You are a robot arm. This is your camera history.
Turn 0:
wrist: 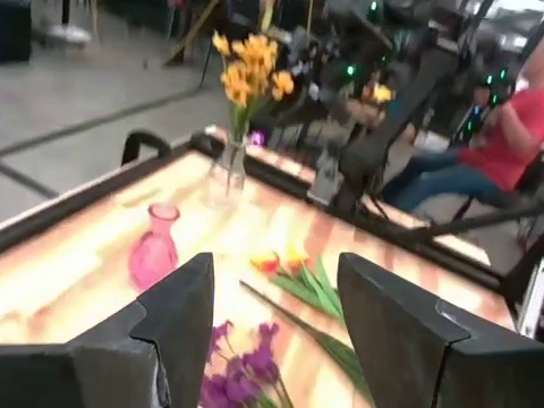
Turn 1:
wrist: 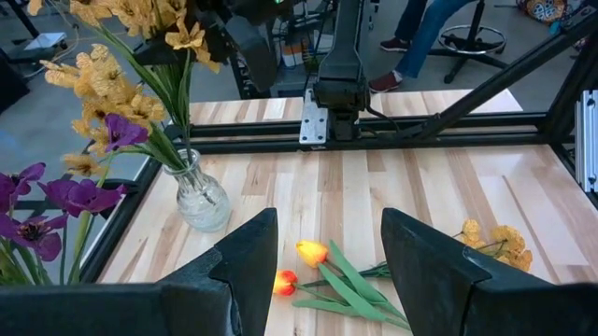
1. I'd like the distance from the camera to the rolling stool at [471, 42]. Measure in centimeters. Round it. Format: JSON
{"answer_cm": 219}
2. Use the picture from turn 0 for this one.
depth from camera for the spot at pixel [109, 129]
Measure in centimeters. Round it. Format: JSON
{"answer_cm": 263}
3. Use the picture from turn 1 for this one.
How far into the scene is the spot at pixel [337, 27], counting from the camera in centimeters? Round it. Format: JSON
{"answer_cm": 48}
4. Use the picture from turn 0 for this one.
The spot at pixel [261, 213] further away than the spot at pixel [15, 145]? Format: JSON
{"answer": false}
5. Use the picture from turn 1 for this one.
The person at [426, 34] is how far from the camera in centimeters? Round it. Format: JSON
{"answer_cm": 187}
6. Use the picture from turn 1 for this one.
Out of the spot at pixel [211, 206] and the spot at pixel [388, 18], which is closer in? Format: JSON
{"answer": "spot at pixel [211, 206]"}
